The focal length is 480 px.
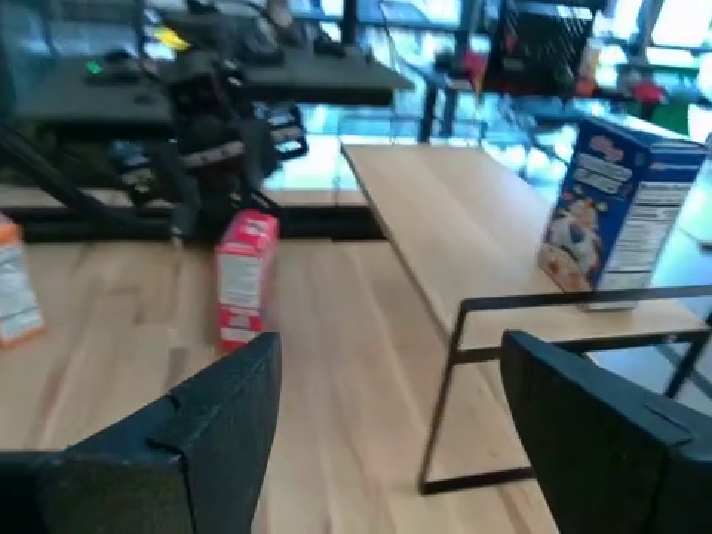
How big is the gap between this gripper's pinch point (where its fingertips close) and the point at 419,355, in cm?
41.6

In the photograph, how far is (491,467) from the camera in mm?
403

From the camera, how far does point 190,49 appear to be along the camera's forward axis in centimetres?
44.2

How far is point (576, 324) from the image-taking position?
1.096 ft

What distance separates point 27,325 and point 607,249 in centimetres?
51.9

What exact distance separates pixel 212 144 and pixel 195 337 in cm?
19.9

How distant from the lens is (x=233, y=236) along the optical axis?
1.424ft

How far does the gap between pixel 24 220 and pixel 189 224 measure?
22.0 centimetres

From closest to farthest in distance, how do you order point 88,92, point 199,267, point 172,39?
point 172,39
point 199,267
point 88,92

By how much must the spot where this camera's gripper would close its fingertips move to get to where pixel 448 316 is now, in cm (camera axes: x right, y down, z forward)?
(5.3, 1.5, 21.9)

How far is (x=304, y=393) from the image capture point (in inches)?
17.78

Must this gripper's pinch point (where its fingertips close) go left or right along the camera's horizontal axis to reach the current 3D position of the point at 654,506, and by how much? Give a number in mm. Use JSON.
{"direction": "right", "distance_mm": 28}

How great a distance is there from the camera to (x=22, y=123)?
34.33 inches

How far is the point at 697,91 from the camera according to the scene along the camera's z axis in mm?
2639

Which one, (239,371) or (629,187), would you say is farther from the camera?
(629,187)

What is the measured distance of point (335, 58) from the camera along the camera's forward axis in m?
1.191

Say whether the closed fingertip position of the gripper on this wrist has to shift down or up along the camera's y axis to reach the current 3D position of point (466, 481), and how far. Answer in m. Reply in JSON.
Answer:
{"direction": "down", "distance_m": 0.154}

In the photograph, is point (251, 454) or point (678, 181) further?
point (678, 181)

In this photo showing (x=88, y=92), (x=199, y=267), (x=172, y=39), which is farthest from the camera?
(x=88, y=92)

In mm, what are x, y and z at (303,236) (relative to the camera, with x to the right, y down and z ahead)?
(-77, -45, 709)

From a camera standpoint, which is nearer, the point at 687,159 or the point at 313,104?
the point at 687,159

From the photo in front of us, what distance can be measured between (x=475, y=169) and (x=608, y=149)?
271mm

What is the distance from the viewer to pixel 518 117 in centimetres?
313.9

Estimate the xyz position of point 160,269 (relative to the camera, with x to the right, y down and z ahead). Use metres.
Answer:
(-0.246, 0.003, 0.603)

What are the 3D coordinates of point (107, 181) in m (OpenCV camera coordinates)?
(-0.418, -0.144, 0.804)

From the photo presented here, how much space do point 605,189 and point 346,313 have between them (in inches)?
12.54

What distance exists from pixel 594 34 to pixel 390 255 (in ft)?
6.456
